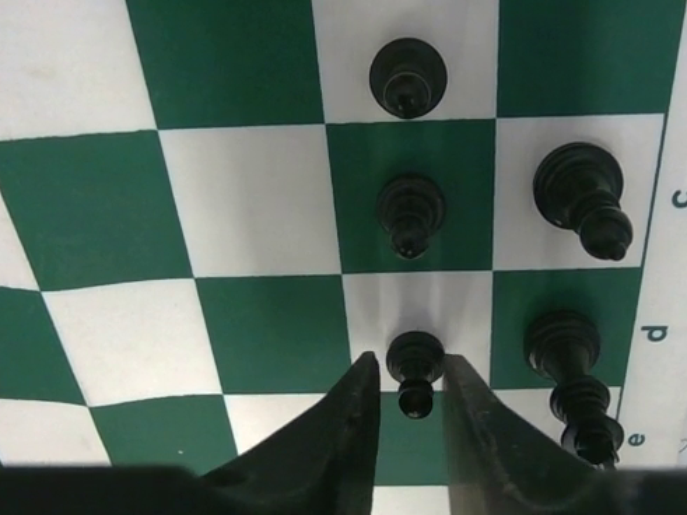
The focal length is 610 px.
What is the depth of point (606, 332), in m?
0.16
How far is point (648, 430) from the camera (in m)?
0.17
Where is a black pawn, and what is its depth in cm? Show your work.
Position in the image: (416, 358)
Opposite edges: (406, 416), (419, 330)
Apparent span = √((419 - 406)² + (416 - 330)²) = 87 px
True span ≈ 2.2 cm
Depth = focal length × true span / apparent span = 610 × 2.2 / 87 = 15.4 cm
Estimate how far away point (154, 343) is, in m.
0.16
